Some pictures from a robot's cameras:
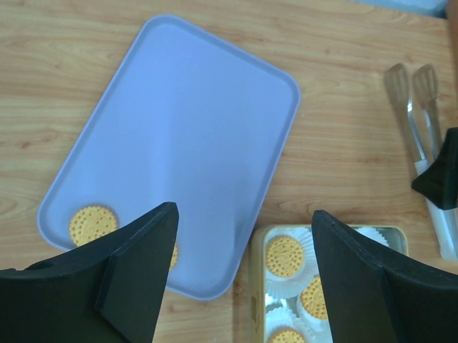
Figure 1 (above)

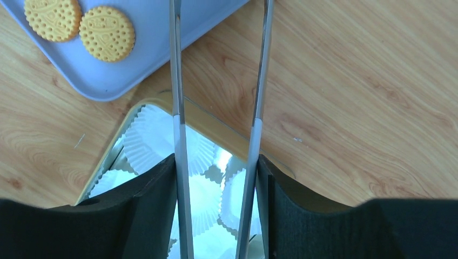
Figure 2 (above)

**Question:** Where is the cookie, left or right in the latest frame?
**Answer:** Left

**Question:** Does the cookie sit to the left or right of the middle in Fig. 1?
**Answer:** Left

